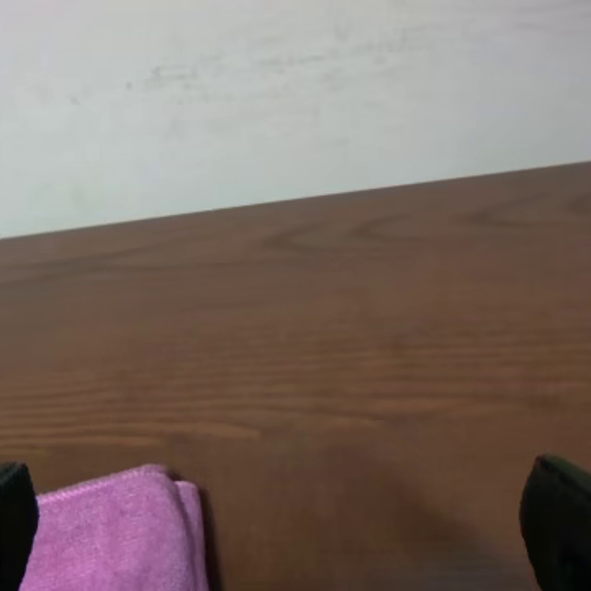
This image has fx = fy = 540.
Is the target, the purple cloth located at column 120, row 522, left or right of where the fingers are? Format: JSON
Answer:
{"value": "left"}
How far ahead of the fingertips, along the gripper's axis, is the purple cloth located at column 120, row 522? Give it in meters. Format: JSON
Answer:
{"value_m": 0.104}
